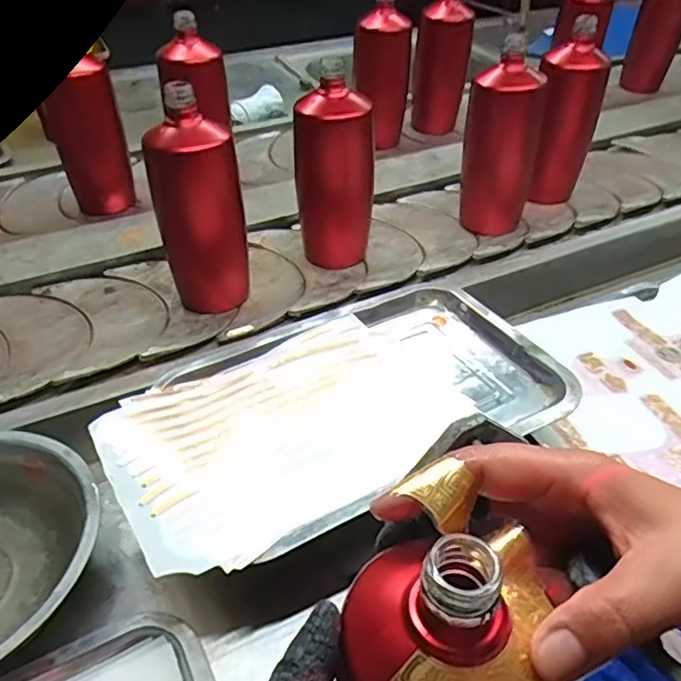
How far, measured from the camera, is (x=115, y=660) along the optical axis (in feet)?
1.160

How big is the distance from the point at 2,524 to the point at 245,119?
2.712ft

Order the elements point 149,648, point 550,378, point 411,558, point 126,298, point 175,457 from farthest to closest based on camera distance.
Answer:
point 126,298
point 550,378
point 175,457
point 149,648
point 411,558

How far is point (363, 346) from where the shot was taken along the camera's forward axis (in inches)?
21.15

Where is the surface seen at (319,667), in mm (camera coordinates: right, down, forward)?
(-7, 109, 196)

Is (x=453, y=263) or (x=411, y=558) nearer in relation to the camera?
(x=411, y=558)

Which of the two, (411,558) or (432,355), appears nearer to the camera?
(411,558)

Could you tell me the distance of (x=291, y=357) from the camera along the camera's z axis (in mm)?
520

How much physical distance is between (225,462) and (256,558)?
0.088 m

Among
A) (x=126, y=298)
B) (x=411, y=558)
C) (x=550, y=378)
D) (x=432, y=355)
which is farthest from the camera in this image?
(x=126, y=298)

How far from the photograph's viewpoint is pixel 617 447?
1.635 ft

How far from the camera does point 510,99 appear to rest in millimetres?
668

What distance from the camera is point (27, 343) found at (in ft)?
1.901

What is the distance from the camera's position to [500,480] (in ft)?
0.762

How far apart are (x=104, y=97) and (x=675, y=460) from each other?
2.353 feet

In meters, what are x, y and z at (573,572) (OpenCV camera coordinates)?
(0.087, 0.087, 0.223)

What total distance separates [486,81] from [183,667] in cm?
63.5

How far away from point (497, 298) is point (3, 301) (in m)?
0.611

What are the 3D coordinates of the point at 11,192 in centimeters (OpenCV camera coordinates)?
(-45.0, -20.2, 83.4)

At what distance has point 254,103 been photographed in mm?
1089

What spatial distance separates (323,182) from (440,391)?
0.929ft

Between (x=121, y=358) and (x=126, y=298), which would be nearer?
(x=121, y=358)

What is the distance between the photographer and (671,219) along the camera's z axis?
2.445 feet
